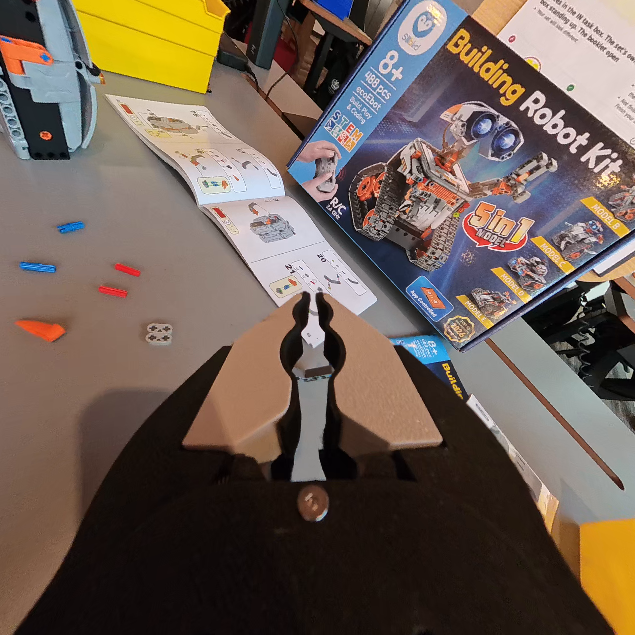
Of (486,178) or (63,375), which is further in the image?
(486,178)

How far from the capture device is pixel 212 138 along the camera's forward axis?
335 millimetres

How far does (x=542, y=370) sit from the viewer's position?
430 millimetres

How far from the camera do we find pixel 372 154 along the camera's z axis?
0.31 metres

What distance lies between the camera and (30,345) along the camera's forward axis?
154 millimetres

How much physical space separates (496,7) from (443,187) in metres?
0.23

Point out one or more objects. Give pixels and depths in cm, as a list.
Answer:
- orange wedge (43, 329): 15.6 cm
- kit box (481, 172): 27.0 cm
- part-built model (44, 86): 18.4 cm
- open instruction booklet (240, 192): 30.3 cm
- grey table (172, 378): 17.8 cm

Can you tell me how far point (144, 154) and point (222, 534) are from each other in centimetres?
35.2

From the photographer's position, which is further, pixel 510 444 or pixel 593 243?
pixel 510 444

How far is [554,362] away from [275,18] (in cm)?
83.6

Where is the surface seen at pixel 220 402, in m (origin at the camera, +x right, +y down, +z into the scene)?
(-0.027, 0.024, 0.075)

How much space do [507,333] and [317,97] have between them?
2.74 m

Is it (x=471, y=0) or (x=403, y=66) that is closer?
(x=403, y=66)

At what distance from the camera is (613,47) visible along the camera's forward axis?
269 mm

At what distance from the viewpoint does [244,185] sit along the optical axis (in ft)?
1.00

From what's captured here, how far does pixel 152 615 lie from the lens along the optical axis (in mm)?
38

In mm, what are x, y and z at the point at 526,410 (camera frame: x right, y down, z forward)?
(273, 121, 348)

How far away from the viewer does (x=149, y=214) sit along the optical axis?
0.789 ft
